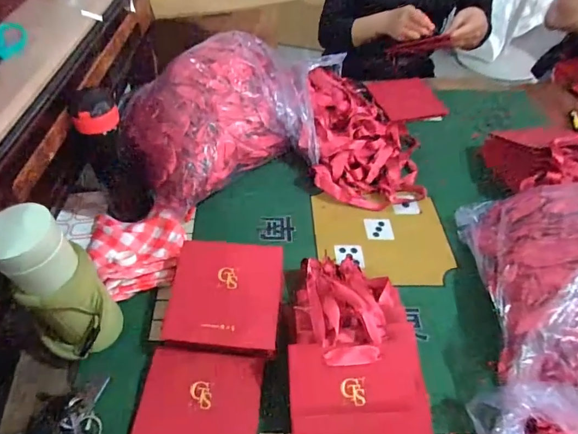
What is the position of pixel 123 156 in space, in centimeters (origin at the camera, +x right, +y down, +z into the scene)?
(-25.7, -9.4, 60.3)

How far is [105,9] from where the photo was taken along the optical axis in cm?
61.7

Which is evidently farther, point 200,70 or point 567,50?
point 567,50

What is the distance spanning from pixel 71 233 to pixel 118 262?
5.12 inches

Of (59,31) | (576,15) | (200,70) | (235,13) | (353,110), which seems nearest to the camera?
(59,31)

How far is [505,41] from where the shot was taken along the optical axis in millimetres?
1941

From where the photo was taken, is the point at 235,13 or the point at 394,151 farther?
the point at 235,13

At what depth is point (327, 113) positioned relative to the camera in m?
0.76

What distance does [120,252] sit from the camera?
58.4 cm

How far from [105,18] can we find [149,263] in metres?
0.40

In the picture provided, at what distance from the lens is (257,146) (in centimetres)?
70.4

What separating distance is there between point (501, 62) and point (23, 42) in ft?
6.64

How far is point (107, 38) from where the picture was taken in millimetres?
627

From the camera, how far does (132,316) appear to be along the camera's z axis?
0.55 metres

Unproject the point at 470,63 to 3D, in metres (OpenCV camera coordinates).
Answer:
(0.866, -0.739, 2.013)

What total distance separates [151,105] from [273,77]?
0.23 meters

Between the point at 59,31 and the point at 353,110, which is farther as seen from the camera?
the point at 353,110

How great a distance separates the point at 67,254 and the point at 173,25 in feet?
2.58

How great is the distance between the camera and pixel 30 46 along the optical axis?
50.8cm

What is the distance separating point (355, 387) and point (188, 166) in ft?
1.22

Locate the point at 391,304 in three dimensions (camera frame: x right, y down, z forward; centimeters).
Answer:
(12.7, 11.1, 52.0)

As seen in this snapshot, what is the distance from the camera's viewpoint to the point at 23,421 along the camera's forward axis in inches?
18.39

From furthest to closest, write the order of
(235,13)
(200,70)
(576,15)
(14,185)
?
(576,15)
(235,13)
(200,70)
(14,185)
